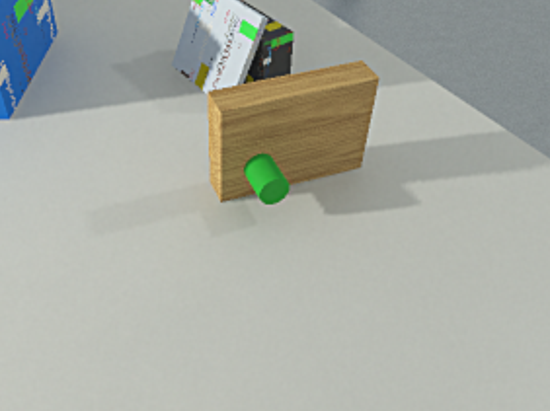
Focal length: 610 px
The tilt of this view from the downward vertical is 47 degrees.
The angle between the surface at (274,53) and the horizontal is 90 degrees.
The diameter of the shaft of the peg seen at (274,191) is 2 centimetres.
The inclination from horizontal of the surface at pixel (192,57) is 65 degrees.
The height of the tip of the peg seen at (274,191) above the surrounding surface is 3 centimetres.
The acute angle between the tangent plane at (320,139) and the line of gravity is 0 degrees.
